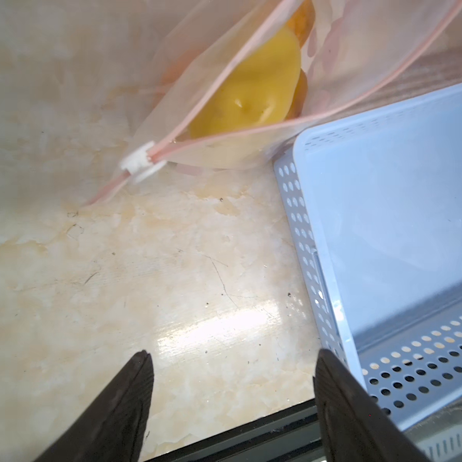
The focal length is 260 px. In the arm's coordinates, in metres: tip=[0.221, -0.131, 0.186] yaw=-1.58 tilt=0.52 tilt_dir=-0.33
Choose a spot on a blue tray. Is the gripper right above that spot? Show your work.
Blue tray: pixel (443, 195)
Where the gripper would land: (199, 278)
Offset right in the image ~ 0.307 m
Offset up in the image ~ 0.086 m
Image right, in the arm's axes = (cos(yaw), sin(yaw)) = (cos(-1.58), sin(-1.58)) = (-0.009, -1.000)
Image up, in the arm's axes = (-sin(yaw), cos(yaw)) = (1.000, -0.009)
Move = offset right * image right + offset up * image up = 0.307 * (-0.009, -1.000) + 0.086 * (1.000, -0.009) = (0.083, -0.308) m
New position = tip + move = (0.221, -0.131) + (0.083, -0.308) = (0.304, -0.439) m
Distance to move = sqrt(0.083**2 + (-0.308)**2) = 0.319 m
Lined up (within 0.02 m)? 0.319 >= 0.02, so no
